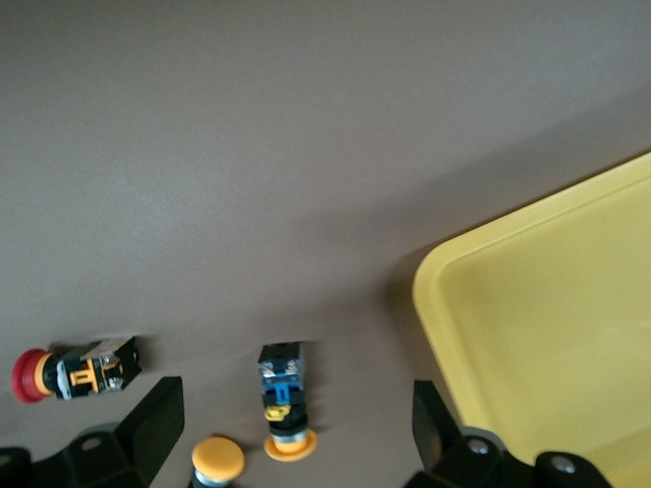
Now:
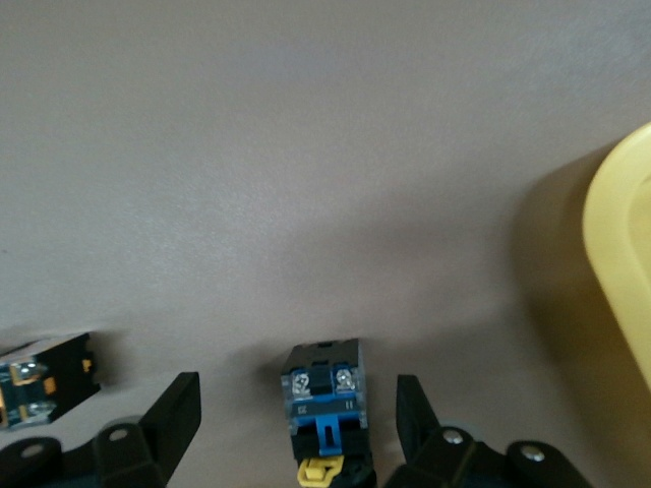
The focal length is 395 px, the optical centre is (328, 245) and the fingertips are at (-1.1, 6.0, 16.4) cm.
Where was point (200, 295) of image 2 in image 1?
[206, 314]
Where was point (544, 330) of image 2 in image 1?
[402, 337]
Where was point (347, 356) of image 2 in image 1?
[293, 353]
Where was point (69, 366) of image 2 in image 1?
[128, 357]
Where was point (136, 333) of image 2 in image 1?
[164, 337]
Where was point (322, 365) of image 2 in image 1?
[279, 358]
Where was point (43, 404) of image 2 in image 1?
[118, 379]
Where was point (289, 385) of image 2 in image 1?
[261, 368]
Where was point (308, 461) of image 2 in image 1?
[270, 407]
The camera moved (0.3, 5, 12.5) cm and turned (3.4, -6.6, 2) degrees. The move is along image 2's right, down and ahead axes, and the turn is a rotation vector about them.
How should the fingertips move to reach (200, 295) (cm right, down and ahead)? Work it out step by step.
Match in image 1: (206, 314)
Lens distortion: small
Corrected for the turn = (206, 314) rotated by (-3.4, 6.6, -2) degrees = (256, 340)
Parallax in x = 256 − 200 = 56 px
Pixels from centre = 256 − 328 = -72 px
Depth = (focal length × move right − pixels from centre × move ahead) / parallax = (395 × 0.3 − (-72) × 12.5) / 56 = (118.5 − (-900)) / 56 = 1018.5 / 56 = 18.2 cm
Right of the camera = (x − centre x) × depth / focal length = (200 − 328) × 18.2 / 395 = -5.9 cm
Down from the camera = (y − centre y) × depth / focal length = (295 − 245) × 18.2 / 395 = 2.3 cm
Offset = (right, down, depth) − fingertips = (-5.9, 2.3, 18.2) − (-1.1, 6.0, 16.4) = (-4.8, -3.7, 1.8) cm
If I closed now, would that point be between the fingertips? no
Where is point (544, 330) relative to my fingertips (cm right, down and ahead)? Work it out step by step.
Match in image 1: (402, 337)
Lens distortion: small
Corrected for the turn = (402, 337) rotated by (-3.4, 6.6, -2) degrees = (456, 362)
Parallax in x = 456 − 544 = -88 px
Pixels from centre = 456 − 328 = 128 px
Depth = (focal length × move right − pixels from centre × move ahead) / parallax = (395 × 0.3 − 128 × 12.5) / (-88) = (118.5 − 1600) / (-88) = -1481.5 / (-88) = 16.8 cm
Right of the camera = (x − centre x) × depth / focal length = (544 − 328) × 16.8 / 395 = 9.2 cm
Down from the camera = (y − centre y) × depth / focal length = (330 − 245) × 16.8 / 395 = 3.6 cm
Offset = (right, down, depth) − fingertips = (9.2, 3.6, 16.8) − (-1.1, 6.0, 16.4) = (10.3, -2.4, 0.4) cm
If I closed now, would that point be between the fingertips? no
